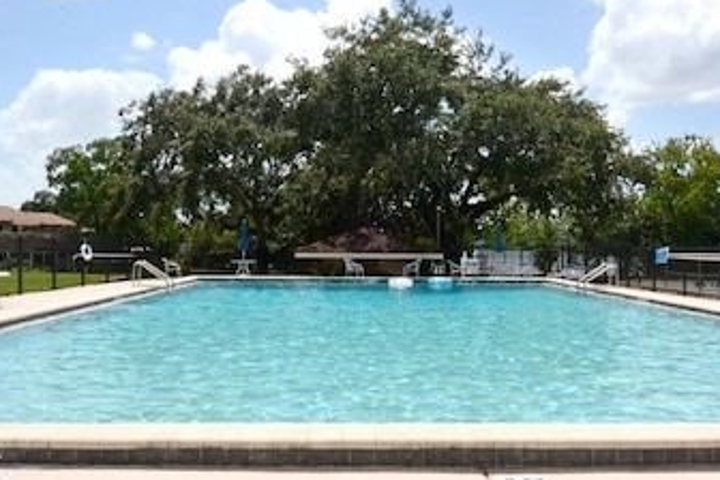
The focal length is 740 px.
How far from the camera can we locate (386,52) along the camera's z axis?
30999 millimetres

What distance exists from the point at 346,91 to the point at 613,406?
2488 centimetres

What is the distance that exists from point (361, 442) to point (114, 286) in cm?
2010

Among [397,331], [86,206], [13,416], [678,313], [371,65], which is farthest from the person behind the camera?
[86,206]

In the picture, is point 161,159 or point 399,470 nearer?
point 399,470

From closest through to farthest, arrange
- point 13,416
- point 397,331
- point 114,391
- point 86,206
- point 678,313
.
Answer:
point 13,416
point 114,391
point 397,331
point 678,313
point 86,206

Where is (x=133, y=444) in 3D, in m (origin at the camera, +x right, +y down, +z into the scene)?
(-1.36, 1.23, 4.48)

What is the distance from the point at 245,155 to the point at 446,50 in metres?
10.5

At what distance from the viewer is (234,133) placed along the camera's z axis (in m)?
32.8

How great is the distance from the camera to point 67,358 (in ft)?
34.7

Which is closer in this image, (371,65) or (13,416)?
(13,416)

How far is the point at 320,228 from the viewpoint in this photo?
3555cm

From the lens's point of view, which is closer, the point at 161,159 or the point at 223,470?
the point at 223,470

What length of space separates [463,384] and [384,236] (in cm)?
2407

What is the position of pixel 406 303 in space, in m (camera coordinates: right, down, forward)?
(1.28, 1.75, 20.51)

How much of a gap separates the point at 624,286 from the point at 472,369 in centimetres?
1598

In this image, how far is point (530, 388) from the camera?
8840mm

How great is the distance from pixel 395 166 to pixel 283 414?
79.1 feet

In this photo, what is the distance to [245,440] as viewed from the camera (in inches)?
176

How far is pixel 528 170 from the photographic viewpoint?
31018 mm

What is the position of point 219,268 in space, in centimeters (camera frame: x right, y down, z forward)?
(-672, 137, 3548)

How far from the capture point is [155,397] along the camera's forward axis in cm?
809

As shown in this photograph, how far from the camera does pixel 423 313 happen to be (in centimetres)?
1768
